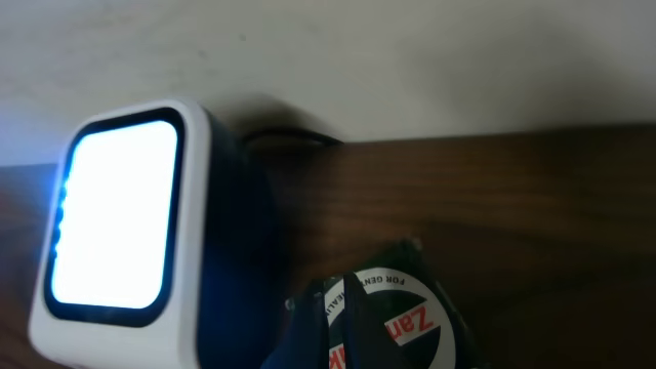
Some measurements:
Between the spot at (54,164) and the spot at (639,104), which is at greater depth? the spot at (54,164)
Between the spot at (577,121) and the spot at (606,276), which is at greater depth? the spot at (577,121)
How much distance lies between the spot at (550,94) and the spot at (613,155), point to point in meters? ~0.043 metres
How far do you reckon the spot at (639,104) is from the spot at (346,60) in meters? ~0.135 metres
What's the length of the vector from the spot at (606,276) to the spot at (54,164) in meters? ~0.446 metres
How far away from the viewer does the spot at (346,60) sit in meters? ~0.158 metres
Please tell me the depth of the spot at (550,94) as seen from the camera. I need it in meters. ~0.154 metres
Give me the range from the camera to the spot at (613,155). I need it in meters. ~0.158 metres
